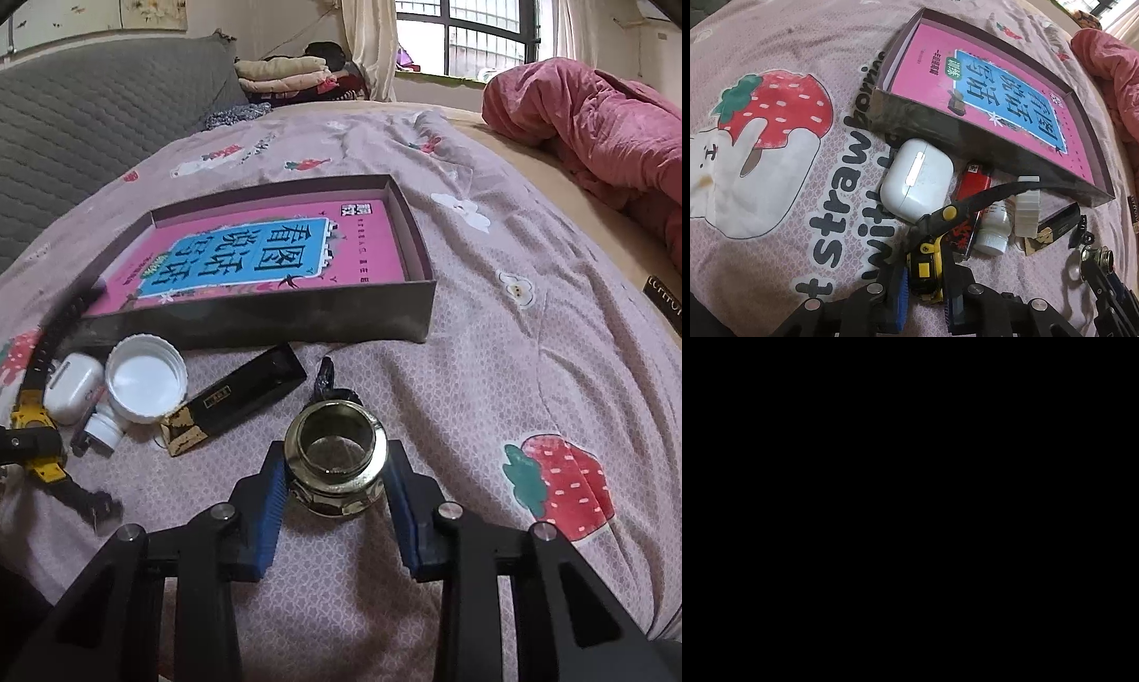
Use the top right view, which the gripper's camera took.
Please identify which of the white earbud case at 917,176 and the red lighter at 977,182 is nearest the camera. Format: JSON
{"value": "white earbud case"}
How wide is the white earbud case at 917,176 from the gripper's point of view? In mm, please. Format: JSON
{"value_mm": 43}
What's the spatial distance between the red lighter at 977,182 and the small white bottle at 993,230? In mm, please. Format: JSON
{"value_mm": 40}
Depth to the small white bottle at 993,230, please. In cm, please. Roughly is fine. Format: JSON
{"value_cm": 14}
